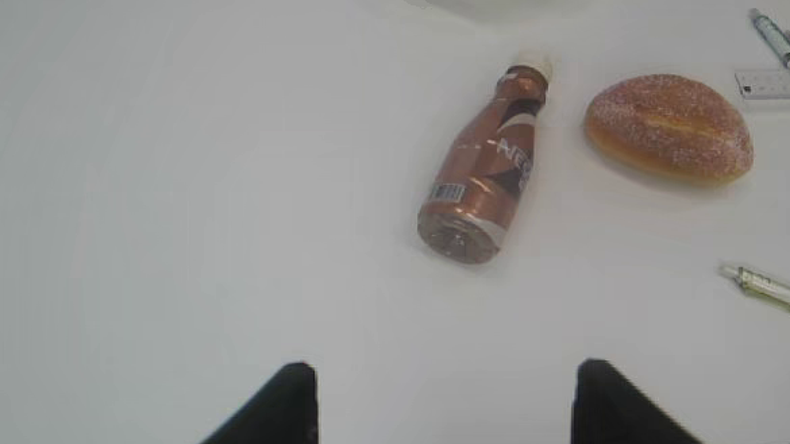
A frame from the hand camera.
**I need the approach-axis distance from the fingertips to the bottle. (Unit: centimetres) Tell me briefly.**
30.2 centimeters.

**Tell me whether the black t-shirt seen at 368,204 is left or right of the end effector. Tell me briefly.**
There isn't a black t-shirt in this view.

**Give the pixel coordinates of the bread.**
671,128

